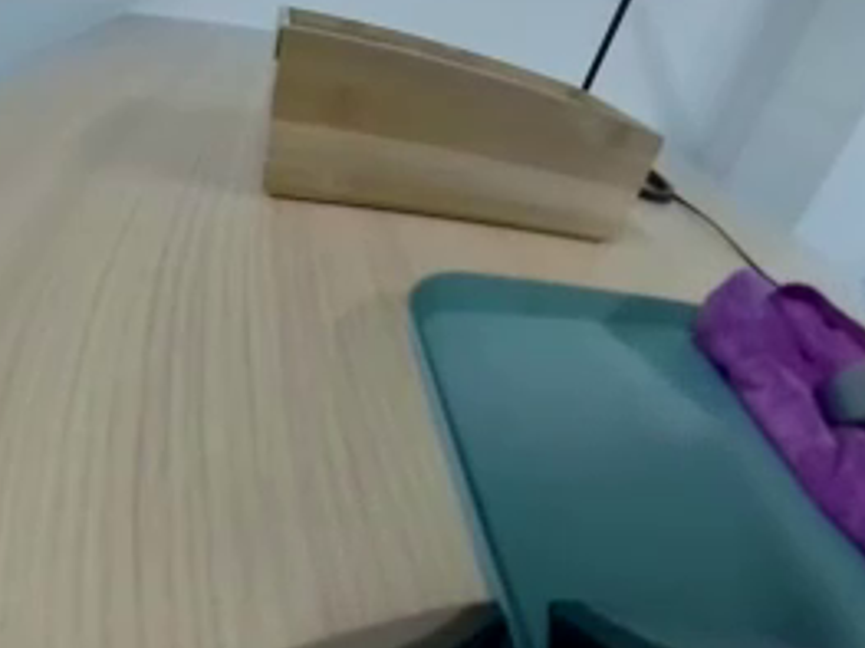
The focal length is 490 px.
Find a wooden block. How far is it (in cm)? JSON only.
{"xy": [383, 116], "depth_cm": 21.2}
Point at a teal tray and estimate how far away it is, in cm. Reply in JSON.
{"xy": [623, 485], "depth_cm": 16.0}
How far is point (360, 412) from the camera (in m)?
0.148
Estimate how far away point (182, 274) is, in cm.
16.3
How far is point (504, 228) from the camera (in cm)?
28.8
